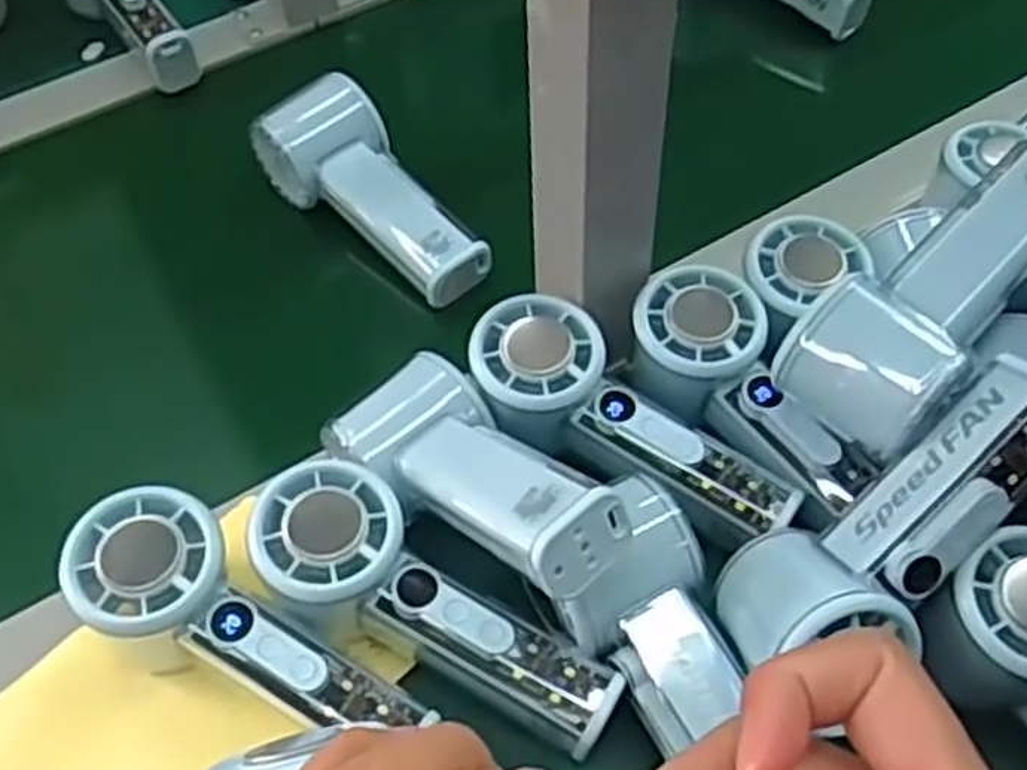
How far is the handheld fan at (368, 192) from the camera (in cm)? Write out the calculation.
Edge pixels: (285, 99), (451, 304)
True size ≈ 14.1 cm
Size in pixels = √((451 - 285)² + (304 - 99)²) = 264 px
Focal length ≈ 1030 px
Distance = focal length × true size / size in pixels = 1030 × 14.1 / 264 = 55.0 cm
